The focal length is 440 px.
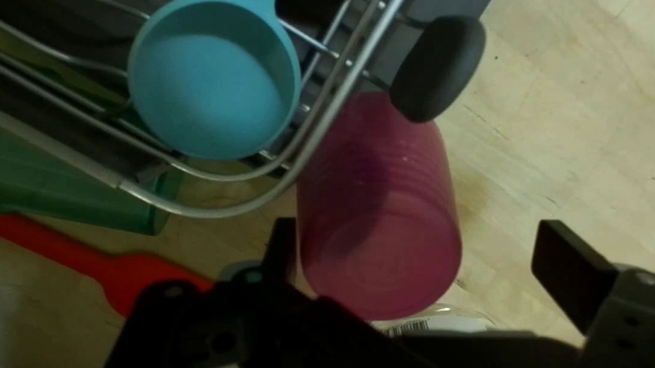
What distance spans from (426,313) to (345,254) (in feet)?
0.56

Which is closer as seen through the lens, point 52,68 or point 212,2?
point 212,2

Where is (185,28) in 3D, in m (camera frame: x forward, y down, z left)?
(0.188, -0.066, 0.060)

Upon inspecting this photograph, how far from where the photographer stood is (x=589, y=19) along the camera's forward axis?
255 millimetres

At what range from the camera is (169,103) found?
20.2 centimetres

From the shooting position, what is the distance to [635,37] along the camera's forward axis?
25.6 cm

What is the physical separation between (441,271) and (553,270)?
36mm

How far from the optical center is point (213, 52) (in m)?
0.20

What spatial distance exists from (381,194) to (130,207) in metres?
0.15

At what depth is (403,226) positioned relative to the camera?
0.481ft

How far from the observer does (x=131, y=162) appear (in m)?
0.19

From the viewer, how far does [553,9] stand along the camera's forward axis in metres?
0.25

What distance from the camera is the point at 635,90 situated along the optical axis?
0.868ft

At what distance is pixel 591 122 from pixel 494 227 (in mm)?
86

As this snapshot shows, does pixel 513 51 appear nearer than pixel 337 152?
No

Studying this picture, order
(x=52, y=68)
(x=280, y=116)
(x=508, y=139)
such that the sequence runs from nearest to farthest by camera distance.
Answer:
1. (x=280, y=116)
2. (x=52, y=68)
3. (x=508, y=139)

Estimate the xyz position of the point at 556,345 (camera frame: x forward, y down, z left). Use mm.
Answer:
(93, 34, -48)

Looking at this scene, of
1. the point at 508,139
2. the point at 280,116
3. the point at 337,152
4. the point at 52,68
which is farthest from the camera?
the point at 508,139

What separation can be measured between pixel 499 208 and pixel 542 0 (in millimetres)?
126

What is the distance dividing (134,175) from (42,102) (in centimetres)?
6.2

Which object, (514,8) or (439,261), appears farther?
(514,8)

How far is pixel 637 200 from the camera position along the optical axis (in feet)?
0.93

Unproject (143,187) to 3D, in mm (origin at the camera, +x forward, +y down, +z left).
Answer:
(176, 1, 73)
